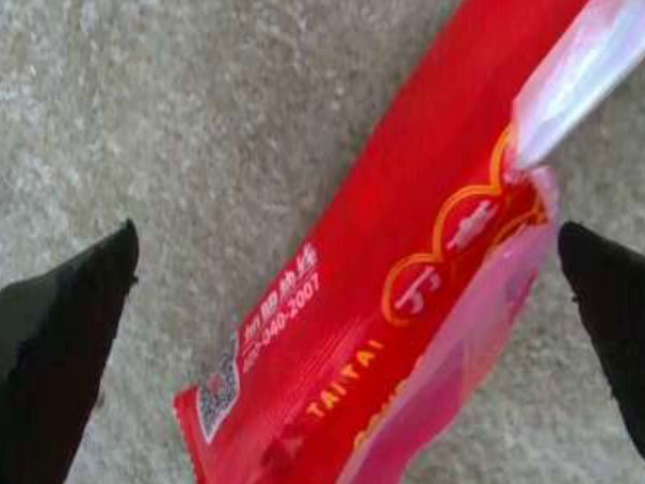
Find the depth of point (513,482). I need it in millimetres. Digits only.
153
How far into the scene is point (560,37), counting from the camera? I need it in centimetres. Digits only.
10.7
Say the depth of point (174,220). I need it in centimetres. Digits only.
16.3
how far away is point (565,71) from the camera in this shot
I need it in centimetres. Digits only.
10.5
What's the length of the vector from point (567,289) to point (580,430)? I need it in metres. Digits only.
0.031
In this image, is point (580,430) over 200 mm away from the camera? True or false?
false
